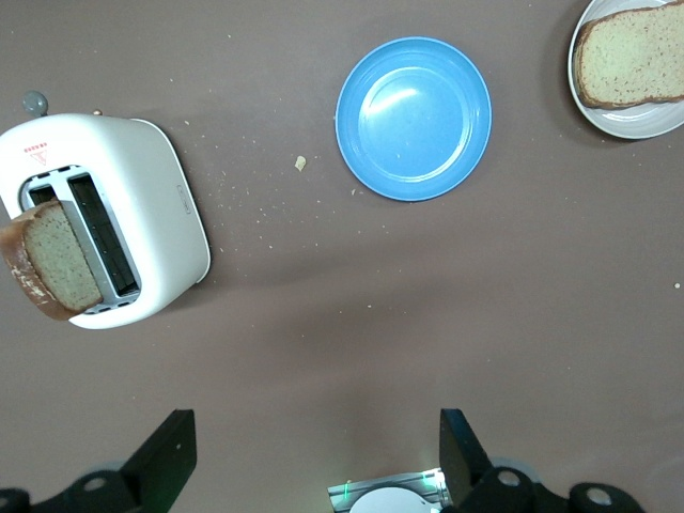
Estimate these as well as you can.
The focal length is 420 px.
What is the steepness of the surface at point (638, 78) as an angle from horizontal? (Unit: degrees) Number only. 3
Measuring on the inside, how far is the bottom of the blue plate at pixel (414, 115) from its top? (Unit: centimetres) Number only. 1.3
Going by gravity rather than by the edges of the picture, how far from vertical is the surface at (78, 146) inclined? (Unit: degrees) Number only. 85
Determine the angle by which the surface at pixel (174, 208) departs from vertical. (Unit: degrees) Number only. 0
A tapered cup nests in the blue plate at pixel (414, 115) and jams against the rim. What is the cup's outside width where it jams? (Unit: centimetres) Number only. 18.6
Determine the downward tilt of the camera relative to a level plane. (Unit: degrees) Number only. 76
